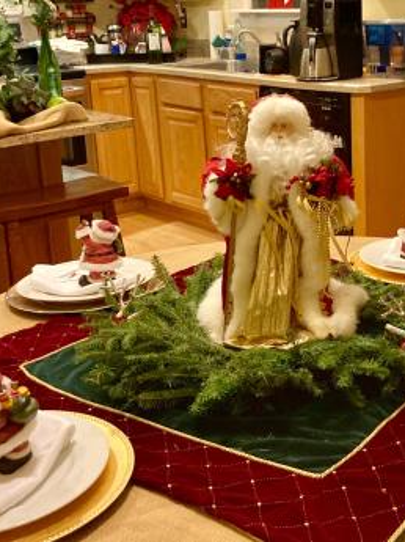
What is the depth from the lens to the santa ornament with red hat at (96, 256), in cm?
164.6
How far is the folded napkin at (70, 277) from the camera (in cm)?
163.9
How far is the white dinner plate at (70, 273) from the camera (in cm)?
166.5
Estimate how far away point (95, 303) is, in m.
1.591
